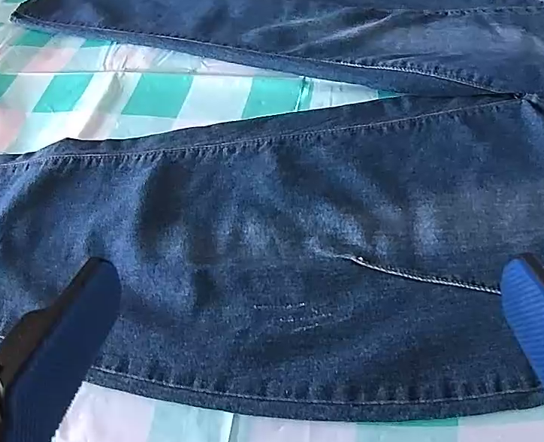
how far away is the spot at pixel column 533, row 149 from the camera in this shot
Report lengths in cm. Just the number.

32.4

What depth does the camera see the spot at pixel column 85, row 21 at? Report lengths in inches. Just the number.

20.0

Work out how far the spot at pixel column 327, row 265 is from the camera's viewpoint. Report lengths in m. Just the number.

0.290

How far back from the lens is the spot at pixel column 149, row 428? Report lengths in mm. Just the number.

243

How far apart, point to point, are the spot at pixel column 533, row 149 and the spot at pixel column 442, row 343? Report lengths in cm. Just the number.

18.1

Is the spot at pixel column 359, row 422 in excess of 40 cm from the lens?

No.

